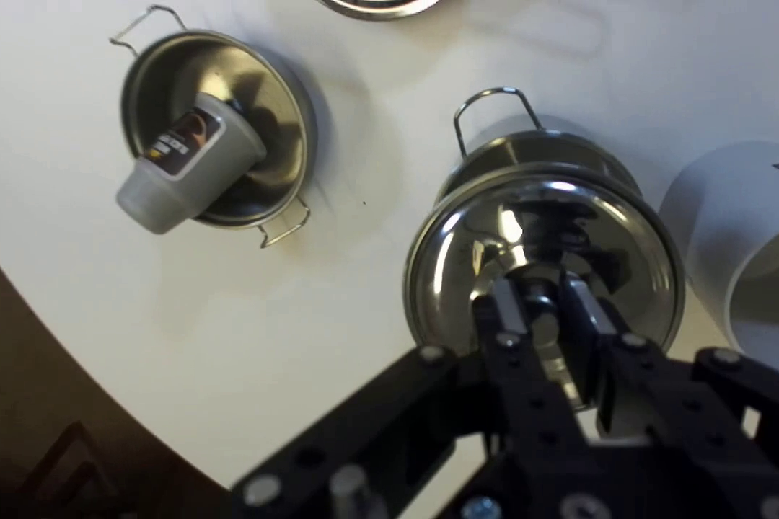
Which is nearer to the camera, would you say: the small grey container or the shiny round lid? The shiny round lid.
Need the small grey container's length. Measure in inches. 2.9 inches.
